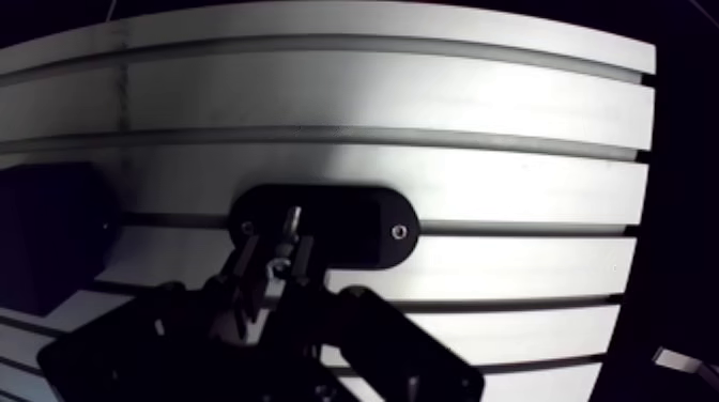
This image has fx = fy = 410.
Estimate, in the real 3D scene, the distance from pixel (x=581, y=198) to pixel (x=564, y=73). About 3.0 inches
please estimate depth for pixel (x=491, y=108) About 8.3 inches
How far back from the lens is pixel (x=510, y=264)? About 9.2 inches
